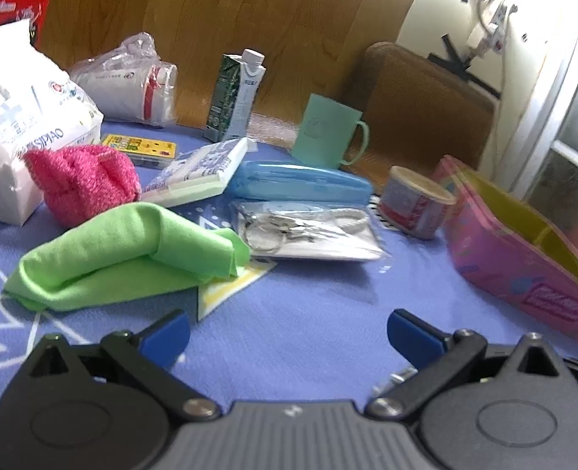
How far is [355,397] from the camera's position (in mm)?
150

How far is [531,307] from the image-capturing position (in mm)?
288

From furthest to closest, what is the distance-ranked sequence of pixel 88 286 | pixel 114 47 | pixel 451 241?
pixel 114 47 > pixel 451 241 > pixel 88 286

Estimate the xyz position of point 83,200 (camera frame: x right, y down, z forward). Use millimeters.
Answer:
(-121, -21, 157)

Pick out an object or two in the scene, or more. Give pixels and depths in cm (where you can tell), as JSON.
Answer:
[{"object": "green cloth", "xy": [132, 252], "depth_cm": 14.5}, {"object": "pink knitted cloth", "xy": [83, 180], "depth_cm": 15.5}, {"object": "white tissue pack", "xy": [8, 126]}, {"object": "chair", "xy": [421, 112], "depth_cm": 51.7}]

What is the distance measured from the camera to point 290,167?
0.273m

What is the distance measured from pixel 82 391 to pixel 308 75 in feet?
1.730

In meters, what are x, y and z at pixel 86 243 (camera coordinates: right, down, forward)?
(-0.100, 0.004, 0.133)

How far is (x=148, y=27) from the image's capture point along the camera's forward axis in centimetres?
37.8

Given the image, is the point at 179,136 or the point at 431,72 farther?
the point at 431,72

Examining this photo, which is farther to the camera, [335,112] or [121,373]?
[335,112]

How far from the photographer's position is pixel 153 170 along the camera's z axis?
0.277 metres

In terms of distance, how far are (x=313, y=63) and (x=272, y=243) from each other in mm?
385

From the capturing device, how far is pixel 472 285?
296 millimetres

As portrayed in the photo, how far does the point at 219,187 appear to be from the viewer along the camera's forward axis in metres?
0.208

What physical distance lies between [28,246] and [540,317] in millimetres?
502

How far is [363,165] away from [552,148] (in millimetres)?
529

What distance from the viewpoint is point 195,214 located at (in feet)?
0.786
